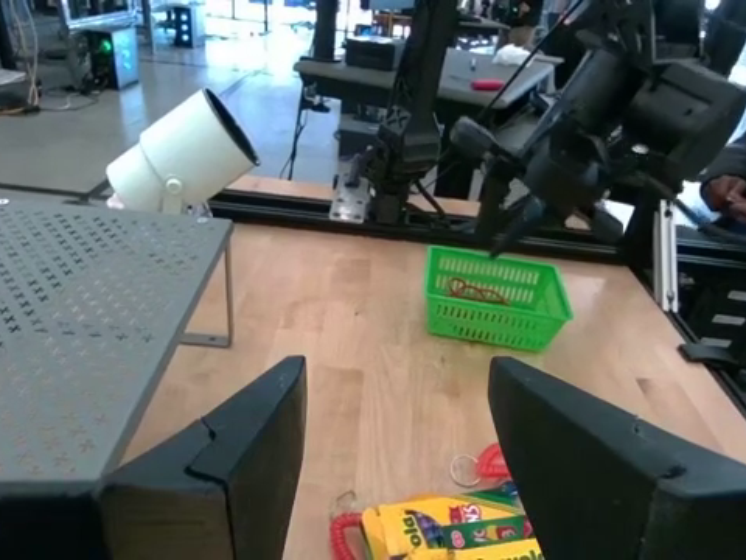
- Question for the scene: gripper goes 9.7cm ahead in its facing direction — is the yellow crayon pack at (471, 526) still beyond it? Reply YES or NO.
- YES
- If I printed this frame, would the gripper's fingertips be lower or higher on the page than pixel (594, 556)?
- Higher
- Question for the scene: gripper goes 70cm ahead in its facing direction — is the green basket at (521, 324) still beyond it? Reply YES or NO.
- NO
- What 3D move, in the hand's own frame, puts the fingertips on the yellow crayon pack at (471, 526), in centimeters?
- Right: 6.8cm; down: 20.8cm; forward: 16.2cm
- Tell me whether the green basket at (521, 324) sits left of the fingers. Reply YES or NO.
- NO
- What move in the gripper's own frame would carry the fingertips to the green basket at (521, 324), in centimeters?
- Right: 16.0cm; down: 15.7cm; forward: 37.4cm
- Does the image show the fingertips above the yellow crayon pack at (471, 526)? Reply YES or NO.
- YES
